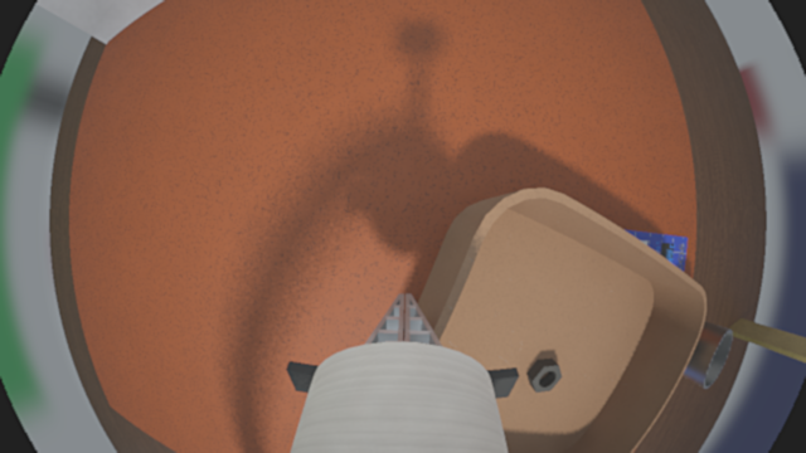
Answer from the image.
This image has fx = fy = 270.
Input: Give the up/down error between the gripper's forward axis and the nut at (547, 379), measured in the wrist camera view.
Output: down 5 in
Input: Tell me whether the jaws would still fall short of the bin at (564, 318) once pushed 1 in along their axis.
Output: yes
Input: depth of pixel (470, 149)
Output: 9 in
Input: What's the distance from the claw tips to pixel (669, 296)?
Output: 13 in
